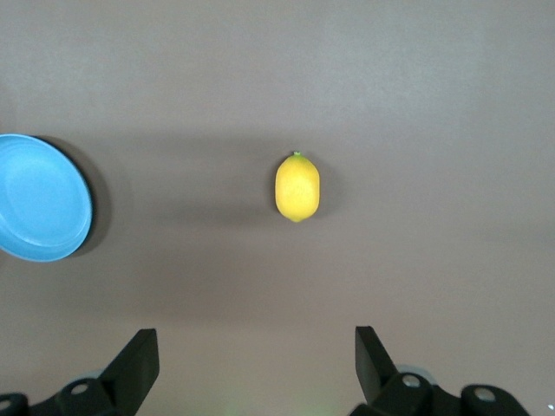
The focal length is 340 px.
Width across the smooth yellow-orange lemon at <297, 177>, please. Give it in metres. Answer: 0.057 metres
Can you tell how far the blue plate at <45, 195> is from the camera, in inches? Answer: 19.9 inches
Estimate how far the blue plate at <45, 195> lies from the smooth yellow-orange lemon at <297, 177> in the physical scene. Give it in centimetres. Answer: 38.9 centimetres
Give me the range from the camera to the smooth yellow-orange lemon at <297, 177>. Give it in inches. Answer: 16.6 inches
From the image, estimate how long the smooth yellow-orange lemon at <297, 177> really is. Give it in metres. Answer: 0.091 metres
